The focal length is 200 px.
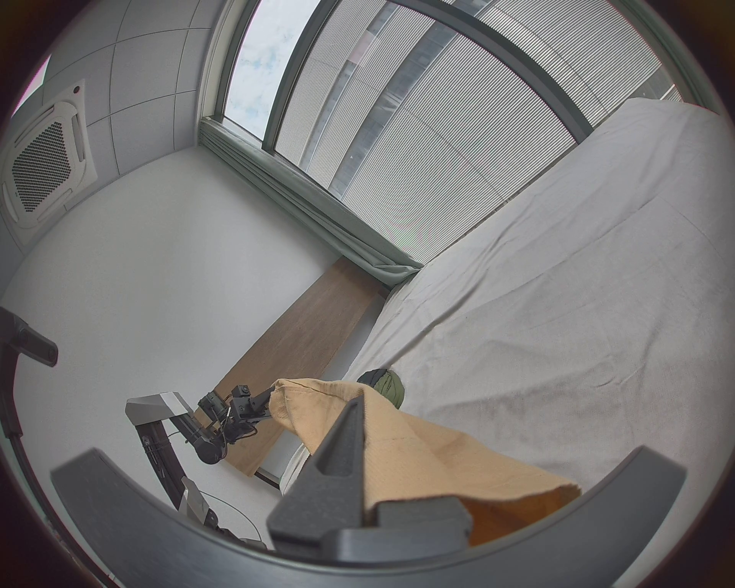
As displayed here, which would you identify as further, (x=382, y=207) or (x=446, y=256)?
(x=382, y=207)

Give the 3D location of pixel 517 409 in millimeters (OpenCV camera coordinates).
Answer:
(240, 183, 240)

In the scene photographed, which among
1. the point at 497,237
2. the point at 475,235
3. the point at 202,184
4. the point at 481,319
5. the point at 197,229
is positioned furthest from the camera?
the point at 202,184

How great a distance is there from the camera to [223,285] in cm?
103.0

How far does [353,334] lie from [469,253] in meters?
0.858

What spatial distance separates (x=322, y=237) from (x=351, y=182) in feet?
1.456

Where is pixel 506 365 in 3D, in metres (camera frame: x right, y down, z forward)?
(0.266, 0.137, 0.318)

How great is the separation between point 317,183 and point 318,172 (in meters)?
0.089

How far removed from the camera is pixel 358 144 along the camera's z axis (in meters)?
1.074

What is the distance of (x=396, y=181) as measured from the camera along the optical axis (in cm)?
112.3

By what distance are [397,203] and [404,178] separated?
167mm

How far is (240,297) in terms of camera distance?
1.055m

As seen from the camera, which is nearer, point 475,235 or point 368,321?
point 475,235

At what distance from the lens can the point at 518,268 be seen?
18.56 inches

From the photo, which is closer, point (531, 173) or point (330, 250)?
point (531, 173)

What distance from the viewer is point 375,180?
3.851ft

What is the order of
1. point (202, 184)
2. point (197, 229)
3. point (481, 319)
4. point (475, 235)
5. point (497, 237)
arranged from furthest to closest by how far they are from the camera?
point (202, 184), point (197, 229), point (475, 235), point (497, 237), point (481, 319)

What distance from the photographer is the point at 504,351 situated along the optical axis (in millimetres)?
346

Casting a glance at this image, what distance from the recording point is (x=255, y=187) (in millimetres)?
1482

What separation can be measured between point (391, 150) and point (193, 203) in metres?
1.483

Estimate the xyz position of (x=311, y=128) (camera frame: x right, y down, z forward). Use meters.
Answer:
(-0.395, -1.166, 1.124)

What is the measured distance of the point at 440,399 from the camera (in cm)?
40.2

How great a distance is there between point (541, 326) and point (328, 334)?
1055 mm
